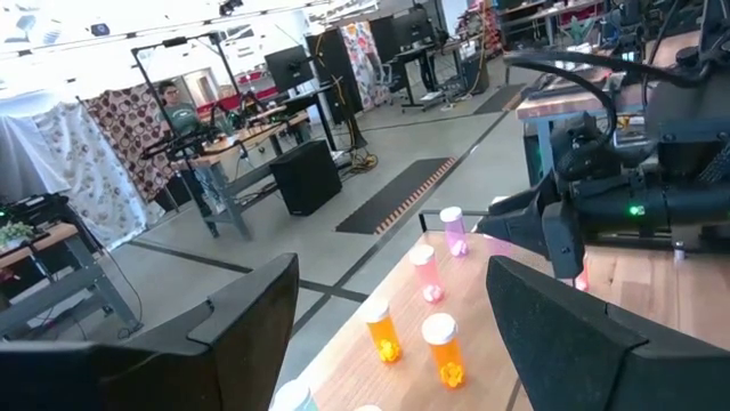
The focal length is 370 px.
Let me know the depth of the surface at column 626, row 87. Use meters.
1.401
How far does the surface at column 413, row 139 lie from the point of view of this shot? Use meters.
4.803
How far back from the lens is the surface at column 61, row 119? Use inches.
146.5
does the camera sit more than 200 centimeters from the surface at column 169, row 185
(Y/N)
Y.
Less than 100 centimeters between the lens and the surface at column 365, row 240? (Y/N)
N.
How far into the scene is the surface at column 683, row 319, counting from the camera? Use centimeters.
46.3
